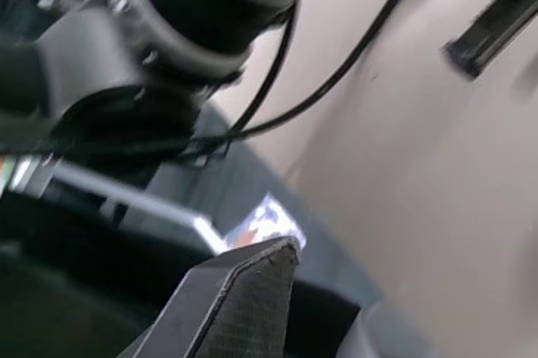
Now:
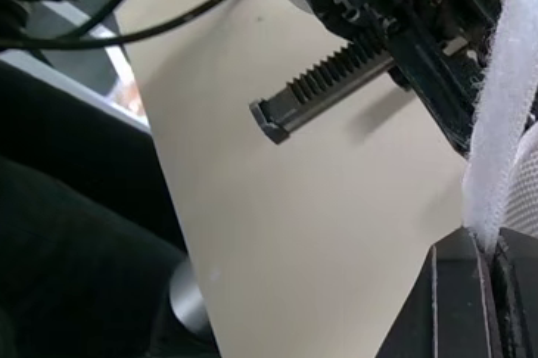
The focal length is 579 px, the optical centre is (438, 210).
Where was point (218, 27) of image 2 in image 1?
[351, 95]
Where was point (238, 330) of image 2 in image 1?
[445, 346]
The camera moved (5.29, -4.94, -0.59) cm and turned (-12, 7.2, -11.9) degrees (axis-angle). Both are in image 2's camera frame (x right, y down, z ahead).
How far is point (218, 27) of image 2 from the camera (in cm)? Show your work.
Match in image 1: (351, 95)
Lens distortion: small
With the camera's turn undone = (351, 95) rotated by (12, -7.2, 11.9) degrees = (308, -68)
Parallax in y = -68 − 27 = -95 px
Pixels from centre = -68 − 210 = -278 px
Depth = (focal length × move down − pixels from centre × move ahead) / parallax = (579 × (-4.94) − (-278) × (-0.59)) / (-95) = (-2860.26 − 164.02) / (-95) = -3024.28 / (-95) = 31.8 cm
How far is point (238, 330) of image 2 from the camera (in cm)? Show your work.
Match in image 1: (445, 346)
Lens distortion: small
With the camera's turn undone = (445, 346) rotated by (12, -7.2, 11.9) degrees = (358, 215)
Parallax in x = 358 − 238 = 120 px
Pixels from centre = 358 − 438 = -80 px
Depth = (focal length × move right − pixels from centre × move ahead) / parallax = (579 × 5.29 − (-80) × (-0.59)) / 120 = (3062.91 − 47.2) / 120 = 3015.71 / 120 = 25.1 cm
